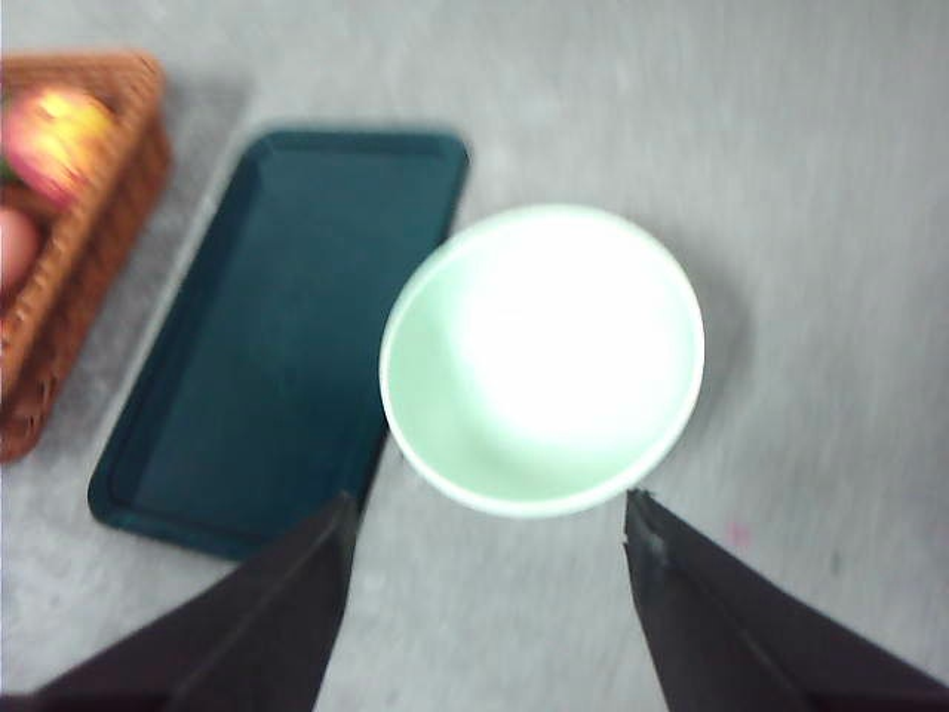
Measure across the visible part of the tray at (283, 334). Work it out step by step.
Physical size: about 25.9 cm
Edge pixels: (208, 552), (341, 129)
Size in the image = sqrt((341 - 208)^2 + (552 - 129)^2) = 443 px
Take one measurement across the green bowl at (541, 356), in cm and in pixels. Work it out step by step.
Physical size: about 13.8 cm
Edge pixels: (378, 361), (705, 361)
Size in the image = 705 - 378 = 327 px
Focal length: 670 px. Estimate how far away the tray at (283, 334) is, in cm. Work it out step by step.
Distance = focal length * physical size / size in the image = 670 * 25.9 / 443 = 39.2 cm
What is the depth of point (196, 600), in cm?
8.6
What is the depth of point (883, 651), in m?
0.074
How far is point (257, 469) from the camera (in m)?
0.350
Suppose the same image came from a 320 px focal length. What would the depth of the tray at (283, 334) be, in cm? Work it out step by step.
Distance = focal length * physical size / size in the image = 320 * 25.9 / 443 = 18.7 cm
